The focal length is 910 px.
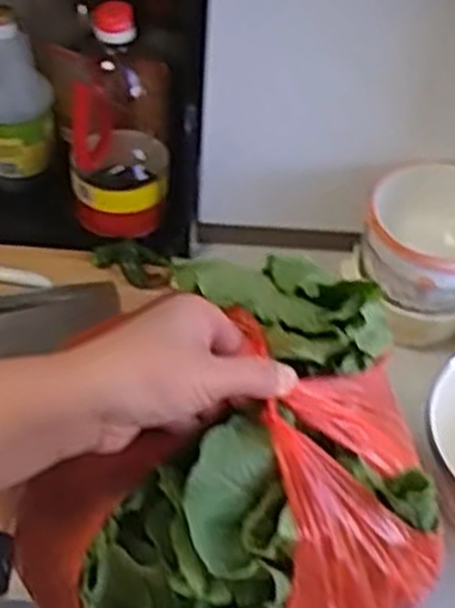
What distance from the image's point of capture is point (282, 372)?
0.49m

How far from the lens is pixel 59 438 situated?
441 millimetres

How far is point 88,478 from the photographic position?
51.2cm

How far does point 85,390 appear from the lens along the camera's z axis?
0.43m

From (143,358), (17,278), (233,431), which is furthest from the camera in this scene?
(17,278)

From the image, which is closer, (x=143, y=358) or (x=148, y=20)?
(x=143, y=358)

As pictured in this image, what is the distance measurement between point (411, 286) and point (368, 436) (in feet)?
1.01

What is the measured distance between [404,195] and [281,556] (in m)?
0.47

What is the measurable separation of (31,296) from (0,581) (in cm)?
47.5

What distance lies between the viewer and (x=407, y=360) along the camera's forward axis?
2.980 ft

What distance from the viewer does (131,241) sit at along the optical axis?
3.033ft

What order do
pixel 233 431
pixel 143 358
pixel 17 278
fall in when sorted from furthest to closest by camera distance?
pixel 17 278, pixel 233 431, pixel 143 358

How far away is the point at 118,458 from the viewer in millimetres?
504

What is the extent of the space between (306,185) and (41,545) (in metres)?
0.53

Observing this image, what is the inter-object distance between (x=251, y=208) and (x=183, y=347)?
1.679 ft

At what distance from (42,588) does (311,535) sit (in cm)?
15.2

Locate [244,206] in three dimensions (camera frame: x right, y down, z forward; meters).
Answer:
(0.017, -0.104, 0.951)

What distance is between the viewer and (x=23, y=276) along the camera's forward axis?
0.89m

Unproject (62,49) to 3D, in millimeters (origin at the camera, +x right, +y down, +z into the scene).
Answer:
(-167, -258, 892)

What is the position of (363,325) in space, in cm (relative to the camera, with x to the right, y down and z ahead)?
(7.7, 1.1, 52.6)

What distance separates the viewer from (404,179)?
2.802ft
